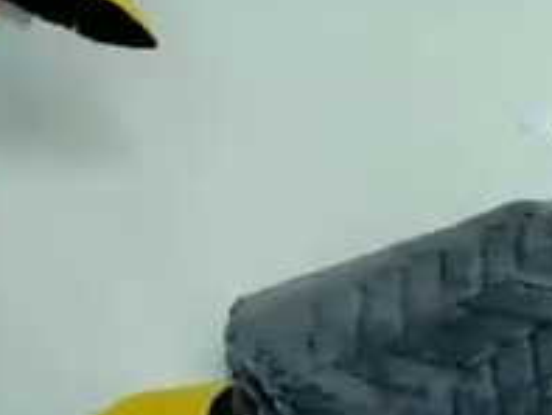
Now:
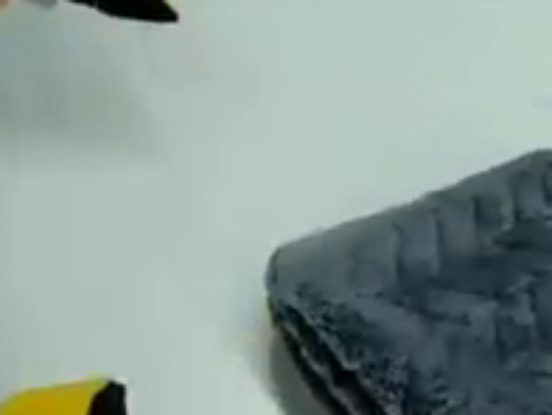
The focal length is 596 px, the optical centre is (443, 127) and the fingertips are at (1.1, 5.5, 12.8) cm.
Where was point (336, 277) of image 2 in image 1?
[295, 340]
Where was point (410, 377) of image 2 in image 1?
out of view
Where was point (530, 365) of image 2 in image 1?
out of view
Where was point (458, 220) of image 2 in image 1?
[423, 278]
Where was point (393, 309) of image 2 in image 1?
[350, 380]
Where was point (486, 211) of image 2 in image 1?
[453, 270]
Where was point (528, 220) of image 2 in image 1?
[497, 284]
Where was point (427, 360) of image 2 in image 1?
out of view
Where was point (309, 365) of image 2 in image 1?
out of view
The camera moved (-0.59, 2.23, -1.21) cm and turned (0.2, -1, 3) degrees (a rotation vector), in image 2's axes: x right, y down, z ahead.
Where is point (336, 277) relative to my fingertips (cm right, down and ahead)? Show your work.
Match in image 1: (295, 340)
Lens distortion: too large to triangulate
Depth ≈ 19.1 cm
Right of the camera ≈ -3.6 cm
Down from the camera ≈ 5.0 cm
From the fingertips = (right, down, depth) - fingertips = (-3.6, 5.0, 19.1) - (1.1, 5.5, 12.8) = (-4.7, -0.5, 6.3) cm
If I closed now, would that point be between the fingertips? no
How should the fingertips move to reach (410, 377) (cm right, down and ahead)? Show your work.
Match in image 1: out of view, so can't triangulate
Depth ≈ 16.2 cm
Right of the camera ≈ -1.0 cm
Down from the camera ≈ 7.3 cm
From the fingertips = (right, down, depth) - fingertips = (-1.0, 7.3, 16.2) - (1.1, 5.5, 12.8) = (-2.1, 1.8, 3.4) cm
If I closed now, would that point be between the fingertips? no
